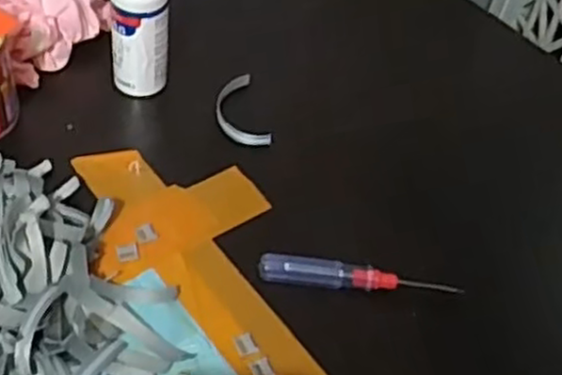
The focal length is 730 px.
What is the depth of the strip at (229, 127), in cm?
54.0
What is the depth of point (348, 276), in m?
0.43
